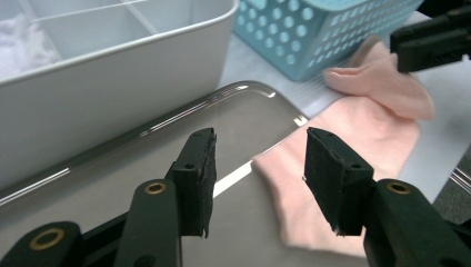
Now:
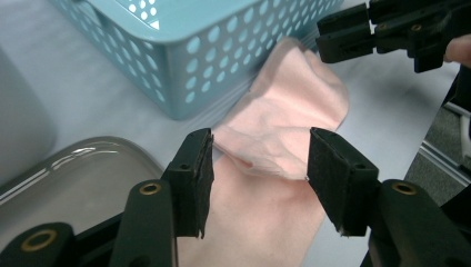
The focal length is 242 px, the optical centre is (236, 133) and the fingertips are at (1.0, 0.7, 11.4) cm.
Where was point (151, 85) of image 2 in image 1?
[286, 51]
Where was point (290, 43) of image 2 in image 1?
[377, 38]
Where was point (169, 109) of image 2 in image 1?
[293, 71]
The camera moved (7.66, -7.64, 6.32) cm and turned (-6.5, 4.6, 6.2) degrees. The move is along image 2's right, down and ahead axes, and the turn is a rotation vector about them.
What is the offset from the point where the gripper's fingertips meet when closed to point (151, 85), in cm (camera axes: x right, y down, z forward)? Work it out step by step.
In image 1: (286, 51)
Lens distortion: small
Without the rotation = (286, 51) rotated by (6.5, -4.6, -6.2) degrees = (257, 16)
Parallax in x = 257 - 151 = 106 px
Pixels from centre = 257 - 236 = 21 px
Depth = (focal length * move right - pixels from centre * move ahead) / parallax = (242 * 7.66 - 21 * 6.32) / 106 = (1853.72 - 132.72) / 106 = 1721 / 106 = 16.2 cm
Right of the camera = (x - centre x) * depth / focal length = (151 - 236) * 16.2 / 242 = -5.7 cm
Down from the camera = (y - centre y) * depth / focal length = (85 - 133) * 16.2 / 242 = -3.2 cm
Offset = (right, down, depth) - fingertips = (-5.7, -3.2, 16.2) - (1.0, 0.7, 11.4) = (-6.7, -3.9, 4.8) cm
Would closing now pinch that exact spot? no
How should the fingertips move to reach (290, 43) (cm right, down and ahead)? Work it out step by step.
In image 1: (377, 38)
Lens distortion: small
Without the rotation = (377, 38) rotated by (6.5, -4.6, -6.2) degrees = (347, -5)
Parallax in x = 347 - 290 = 57 px
Pixels from centre = 347 - 236 = 111 px
Depth = (focal length * move right - pixels from centre * move ahead) / parallax = (242 * 7.66 - 111 * 6.32) / 57 = (1853.72 - 701.52) / 57 = 1152.2 / 57 = 20.2 cm
Right of the camera = (x - centre x) * depth / focal length = (290 - 236) * 20.2 / 242 = 4.5 cm
Down from the camera = (y - centre y) * depth / focal length = (43 - 133) * 20.2 / 242 = -7.5 cm
Offset = (right, down, depth) - fingertips = (4.5, -7.5, 20.2) - (1.0, 0.7, 11.4) = (3.5, -8.2, 8.8) cm
Would closing now pinch that exact spot? no
